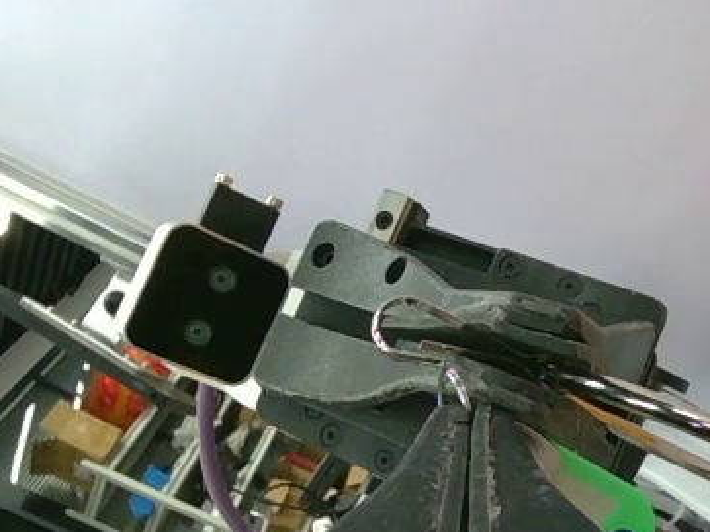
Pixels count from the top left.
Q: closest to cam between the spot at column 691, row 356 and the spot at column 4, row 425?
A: The spot at column 691, row 356
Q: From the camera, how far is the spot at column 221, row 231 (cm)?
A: 27.6 centimeters
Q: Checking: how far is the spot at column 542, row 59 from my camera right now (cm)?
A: 61.1 centimeters
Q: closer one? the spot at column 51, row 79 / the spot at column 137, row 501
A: The spot at column 51, row 79
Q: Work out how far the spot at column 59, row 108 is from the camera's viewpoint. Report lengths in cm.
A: 74.3 centimeters
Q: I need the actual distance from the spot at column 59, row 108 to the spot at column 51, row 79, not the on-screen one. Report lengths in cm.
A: 2.4 centimeters
